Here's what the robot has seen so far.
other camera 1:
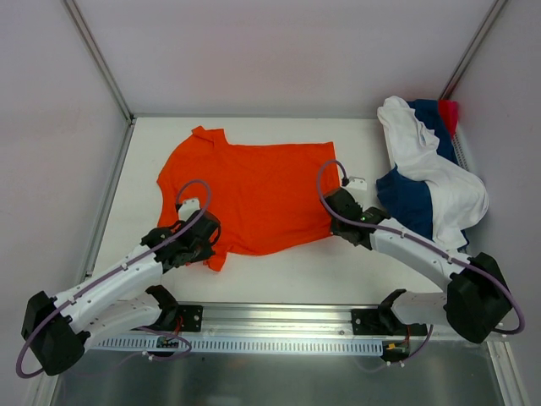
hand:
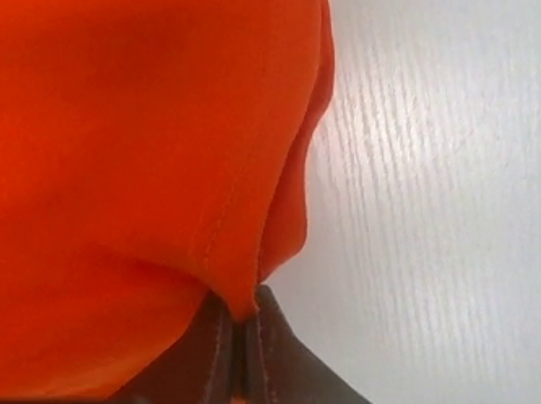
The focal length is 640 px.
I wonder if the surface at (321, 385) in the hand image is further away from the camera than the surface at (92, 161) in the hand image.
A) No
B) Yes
A
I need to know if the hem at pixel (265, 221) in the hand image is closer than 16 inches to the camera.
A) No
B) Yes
B
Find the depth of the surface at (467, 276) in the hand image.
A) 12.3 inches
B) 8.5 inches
B
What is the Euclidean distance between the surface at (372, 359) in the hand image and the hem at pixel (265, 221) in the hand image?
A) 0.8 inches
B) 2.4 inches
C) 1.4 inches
B
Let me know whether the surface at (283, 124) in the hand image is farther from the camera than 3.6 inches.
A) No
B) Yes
B
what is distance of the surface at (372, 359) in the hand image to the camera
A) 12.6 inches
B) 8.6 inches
B
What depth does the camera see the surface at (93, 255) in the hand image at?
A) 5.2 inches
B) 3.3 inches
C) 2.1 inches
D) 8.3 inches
D
